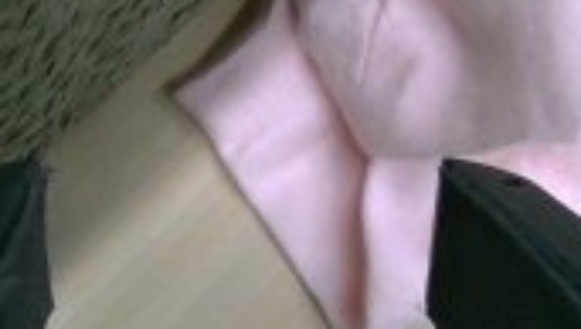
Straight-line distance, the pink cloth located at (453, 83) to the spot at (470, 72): 4 millimetres.
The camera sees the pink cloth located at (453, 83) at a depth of 168 millimetres.
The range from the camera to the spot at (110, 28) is 126 millimetres.
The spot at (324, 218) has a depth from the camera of 191 millimetres.
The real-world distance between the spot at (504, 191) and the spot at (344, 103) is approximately 92 millimetres.
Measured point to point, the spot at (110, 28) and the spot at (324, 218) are 84 millimetres apart.
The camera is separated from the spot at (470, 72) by 165 millimetres.
